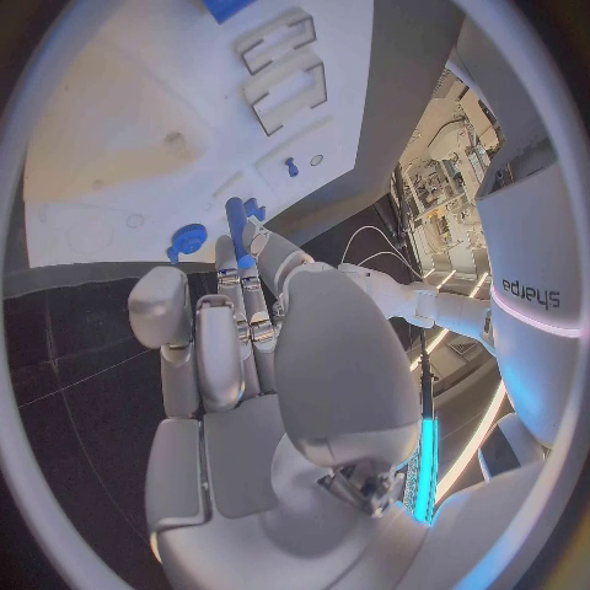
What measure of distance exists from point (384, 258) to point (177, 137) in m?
0.81

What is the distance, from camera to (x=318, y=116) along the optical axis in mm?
152

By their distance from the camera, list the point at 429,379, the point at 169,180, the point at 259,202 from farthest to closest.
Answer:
1. the point at 429,379
2. the point at 259,202
3. the point at 169,180

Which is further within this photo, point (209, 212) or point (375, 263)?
point (375, 263)

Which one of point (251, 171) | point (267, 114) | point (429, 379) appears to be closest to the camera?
point (267, 114)

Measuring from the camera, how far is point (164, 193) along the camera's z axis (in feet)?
0.48

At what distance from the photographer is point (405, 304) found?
0.40 meters

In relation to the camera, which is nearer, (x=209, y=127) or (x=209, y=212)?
(x=209, y=127)

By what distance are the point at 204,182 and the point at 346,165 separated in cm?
26.1

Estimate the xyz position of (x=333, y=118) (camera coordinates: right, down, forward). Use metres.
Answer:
(0.057, -0.181, 0.164)

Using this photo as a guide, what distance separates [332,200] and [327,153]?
223 millimetres

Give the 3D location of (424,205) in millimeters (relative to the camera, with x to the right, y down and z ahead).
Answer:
(2931, -1537, 2705)

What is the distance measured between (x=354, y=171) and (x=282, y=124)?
261mm

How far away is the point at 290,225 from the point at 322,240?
316mm

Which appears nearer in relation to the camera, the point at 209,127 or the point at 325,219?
the point at 209,127

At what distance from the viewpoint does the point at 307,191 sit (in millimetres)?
319

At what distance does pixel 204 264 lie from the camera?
0.40 metres

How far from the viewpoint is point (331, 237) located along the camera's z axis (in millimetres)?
739

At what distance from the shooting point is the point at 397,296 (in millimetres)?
388

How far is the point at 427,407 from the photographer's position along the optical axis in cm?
45.9

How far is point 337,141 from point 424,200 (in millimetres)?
4046

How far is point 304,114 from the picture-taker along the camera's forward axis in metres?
0.14

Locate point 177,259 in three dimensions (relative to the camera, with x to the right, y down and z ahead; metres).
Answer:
(-0.199, -0.049, 0.254)
